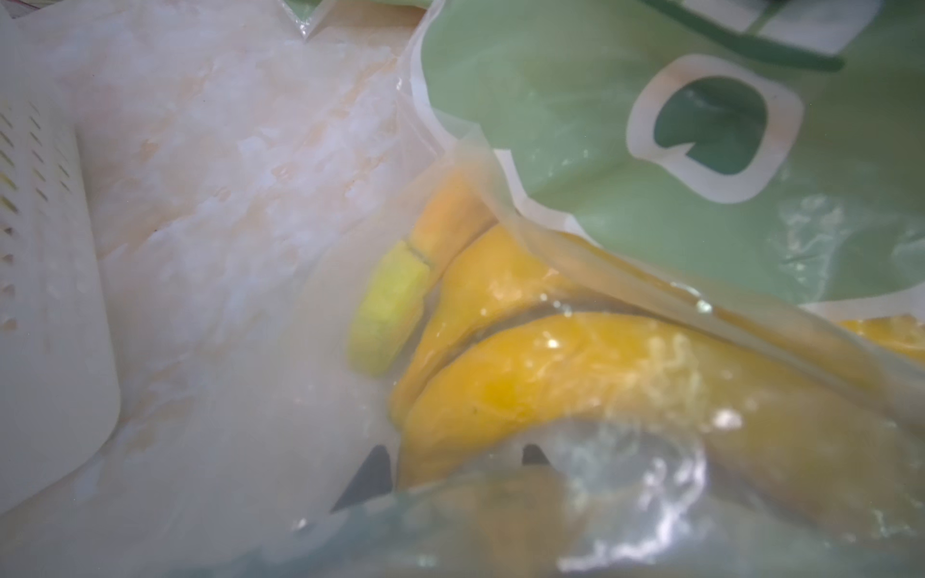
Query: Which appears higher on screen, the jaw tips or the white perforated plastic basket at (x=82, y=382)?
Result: The white perforated plastic basket at (x=82, y=382).
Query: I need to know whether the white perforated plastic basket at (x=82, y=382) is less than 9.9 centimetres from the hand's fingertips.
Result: No.
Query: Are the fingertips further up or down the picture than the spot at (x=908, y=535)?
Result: Up.
